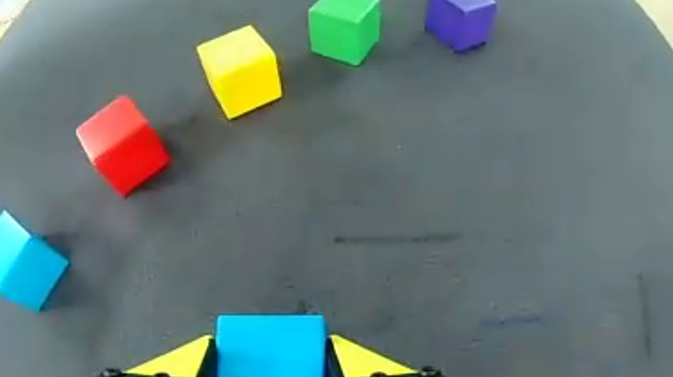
For the green cube at column 347, row 15 and the blue cube at column 15, row 261, whose distance to the camera is larger? Answer in a sentence.
Answer:
That's the green cube.
distance from camera to the yellow cube at column 242, row 69? Tell me briefly.
Answer:
Close to 17.0 cm.
Report the depth value at the red cube at column 124, row 151. Tell me briefly.
Answer:
Somewhere near 15.8 cm.
How far off is the purple cube at column 459, row 11 from the red cube at column 124, row 151? Tell me briefly.
Answer:
Looks like 18.8 cm.
Say the depth of the purple cube at column 459, row 11. Tell me briefly.
Answer:
Estimated at 17.7 cm.
Can I get the width of the yellow cube at column 242, row 69? Tell me briefly.
Answer:
About 3.2 cm across.
